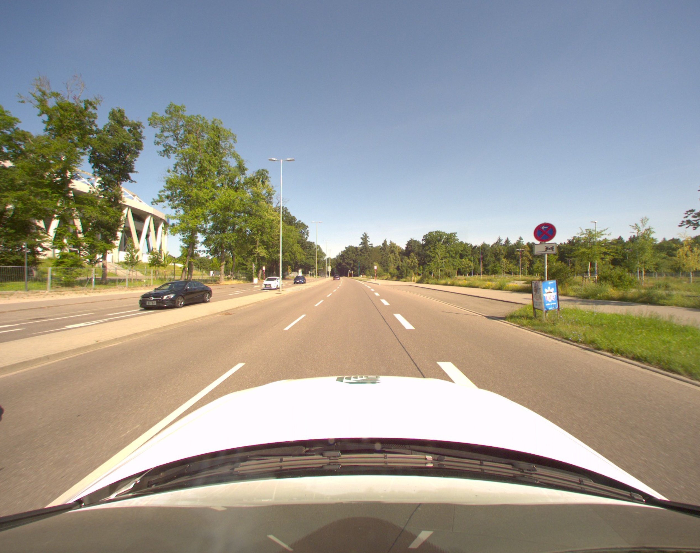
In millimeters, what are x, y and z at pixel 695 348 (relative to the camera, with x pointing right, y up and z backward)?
(5875, -1205, -4493)

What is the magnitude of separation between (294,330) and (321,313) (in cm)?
313

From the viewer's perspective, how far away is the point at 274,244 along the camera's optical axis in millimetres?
63588

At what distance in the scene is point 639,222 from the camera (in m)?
29.1

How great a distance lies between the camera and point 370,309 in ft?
36.8

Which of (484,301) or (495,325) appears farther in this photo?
(484,301)

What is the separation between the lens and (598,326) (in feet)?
21.8

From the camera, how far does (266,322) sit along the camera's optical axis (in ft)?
29.0

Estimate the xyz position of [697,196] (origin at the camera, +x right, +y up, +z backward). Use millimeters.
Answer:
(13882, 3139, -10469)

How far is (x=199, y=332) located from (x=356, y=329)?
4327 millimetres

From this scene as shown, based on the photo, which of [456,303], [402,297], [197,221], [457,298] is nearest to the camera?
[456,303]

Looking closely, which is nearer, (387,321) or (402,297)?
(387,321)

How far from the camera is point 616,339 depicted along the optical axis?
5239 millimetres

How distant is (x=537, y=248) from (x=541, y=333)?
118 inches

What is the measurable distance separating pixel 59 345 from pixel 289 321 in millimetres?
5138

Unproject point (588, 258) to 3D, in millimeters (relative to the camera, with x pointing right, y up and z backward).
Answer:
(14937, 1112, -16597)

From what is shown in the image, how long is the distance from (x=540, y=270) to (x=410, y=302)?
39.0 feet

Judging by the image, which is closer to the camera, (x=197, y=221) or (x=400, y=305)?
(x=400, y=305)

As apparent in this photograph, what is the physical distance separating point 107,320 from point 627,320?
16.0 metres

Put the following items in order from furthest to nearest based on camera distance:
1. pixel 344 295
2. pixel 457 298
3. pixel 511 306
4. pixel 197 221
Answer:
1. pixel 197 221
2. pixel 344 295
3. pixel 457 298
4. pixel 511 306

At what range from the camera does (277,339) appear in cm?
640

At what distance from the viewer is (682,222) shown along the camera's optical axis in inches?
414

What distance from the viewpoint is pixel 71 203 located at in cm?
2724
